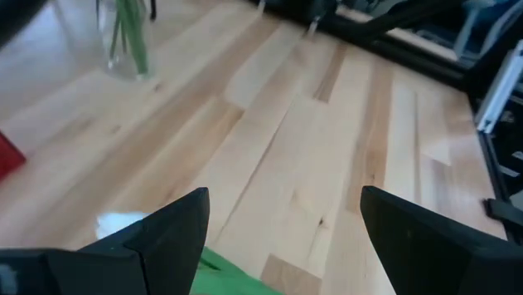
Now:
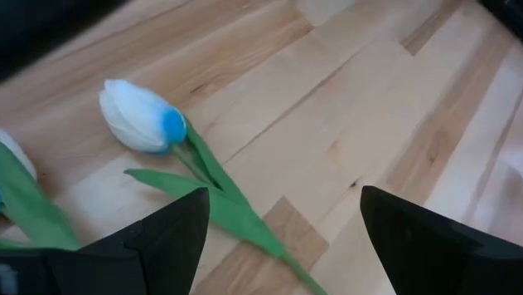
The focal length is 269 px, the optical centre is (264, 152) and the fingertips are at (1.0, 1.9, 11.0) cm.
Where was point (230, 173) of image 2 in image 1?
[220, 253]
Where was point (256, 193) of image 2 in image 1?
[247, 260]
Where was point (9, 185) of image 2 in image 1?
out of view
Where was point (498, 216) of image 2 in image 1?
[439, 200]
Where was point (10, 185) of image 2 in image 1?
out of view
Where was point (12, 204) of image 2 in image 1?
out of view
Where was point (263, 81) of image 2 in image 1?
[219, 168]
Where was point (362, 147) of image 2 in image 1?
[316, 189]
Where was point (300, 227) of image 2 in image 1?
[292, 274]
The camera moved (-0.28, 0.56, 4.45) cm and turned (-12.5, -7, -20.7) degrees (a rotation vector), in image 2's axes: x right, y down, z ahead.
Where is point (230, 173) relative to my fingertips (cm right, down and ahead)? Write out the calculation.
In image 1: (220, 253)
Lens distortion: small
With the camera's turn undone = (220, 253) rotated by (12.5, 7, 20.7) degrees = (234, 176)
Shift in x = 234 - 230 = 4 px, too small to triangulate
Depth by eye ≈ 18.0 cm
Right of the camera = (x - centre x) * depth / focal length = (230 - 264) * 18.0 / 269 = -2.3 cm
Down from the camera = (y - centre y) * depth / focal length = (173 - 152) * 18.0 / 269 = 1.4 cm
Offset = (right, down, depth) - fingertips = (-2.3, 1.4, 18.0) - (1.0, 1.9, 11.0) = (-3.3, -0.5, 7.0) cm
Between the fingers? no
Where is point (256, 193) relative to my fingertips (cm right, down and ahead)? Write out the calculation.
In image 1: (247, 260)
Lens distortion: small
With the camera's turn undone = (247, 260) rotated by (12.5, 7, 20.7) degrees = (255, 191)
Shift in y = 191 - 193 = -2 px, too small to triangulate
Depth by eye ≈ 18.1 cm
Right of the camera = (x - centre x) * depth / focal length = (256 - 264) * 18.1 / 269 = -0.5 cm
Down from the camera = (y - centre y) * depth / focal length = (193 - 152) * 18.1 / 269 = 2.8 cm
Offset = (right, down, depth) - fingertips = (-0.5, 2.8, 18.1) - (1.0, 1.9, 11.0) = (-1.5, 0.9, 7.1) cm
Between the fingers? no
